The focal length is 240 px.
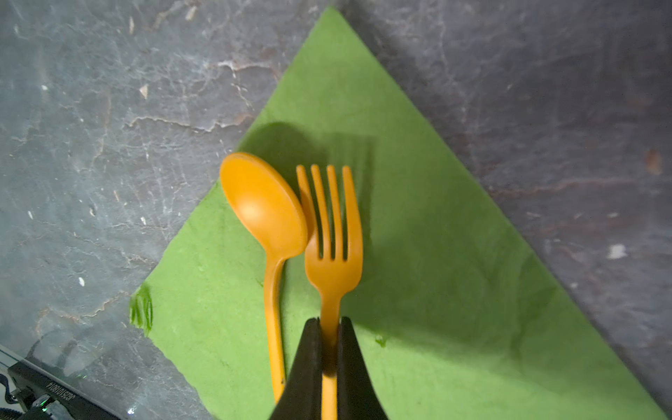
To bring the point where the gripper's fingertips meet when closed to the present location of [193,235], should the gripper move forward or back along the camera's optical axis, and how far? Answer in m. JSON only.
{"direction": "forward", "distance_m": 0.029}

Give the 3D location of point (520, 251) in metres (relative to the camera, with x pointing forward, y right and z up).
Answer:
(0.075, 0.061, -0.015)

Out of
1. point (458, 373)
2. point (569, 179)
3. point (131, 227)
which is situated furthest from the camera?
point (131, 227)

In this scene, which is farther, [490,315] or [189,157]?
[189,157]

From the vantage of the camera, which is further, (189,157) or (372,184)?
(189,157)

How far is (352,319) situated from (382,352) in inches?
0.76

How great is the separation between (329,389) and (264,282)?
0.158 ft

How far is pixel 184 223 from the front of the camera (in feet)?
0.41

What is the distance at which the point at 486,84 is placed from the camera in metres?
0.07

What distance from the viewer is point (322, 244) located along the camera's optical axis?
92 millimetres

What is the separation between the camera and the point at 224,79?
0.311ft

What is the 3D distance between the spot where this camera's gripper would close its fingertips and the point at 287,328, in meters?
0.03

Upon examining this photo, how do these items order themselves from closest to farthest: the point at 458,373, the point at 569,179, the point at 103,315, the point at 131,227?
the point at 569,179 < the point at 458,373 < the point at 131,227 < the point at 103,315

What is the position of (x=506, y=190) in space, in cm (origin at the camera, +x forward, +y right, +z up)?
(7.4, 5.6, 0.3)

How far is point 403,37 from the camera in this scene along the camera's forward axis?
0.234ft

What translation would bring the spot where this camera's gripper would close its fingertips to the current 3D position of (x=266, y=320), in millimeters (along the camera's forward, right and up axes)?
(20, -29, -4)

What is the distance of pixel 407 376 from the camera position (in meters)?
0.10

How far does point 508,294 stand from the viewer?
3.13 inches

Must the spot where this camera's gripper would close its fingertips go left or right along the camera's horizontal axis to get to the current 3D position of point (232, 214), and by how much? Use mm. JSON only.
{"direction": "left", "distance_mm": 44}

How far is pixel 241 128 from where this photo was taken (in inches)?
3.87

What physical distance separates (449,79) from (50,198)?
0.25 metres

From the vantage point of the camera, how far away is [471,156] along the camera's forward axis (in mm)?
75

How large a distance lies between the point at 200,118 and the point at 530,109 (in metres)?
0.12

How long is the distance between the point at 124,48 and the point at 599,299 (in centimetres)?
20.3

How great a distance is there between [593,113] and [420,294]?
71 mm

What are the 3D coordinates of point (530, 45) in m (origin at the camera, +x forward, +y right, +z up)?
(0.063, 0.054, 0.039)

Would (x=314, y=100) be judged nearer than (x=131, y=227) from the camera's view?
Yes
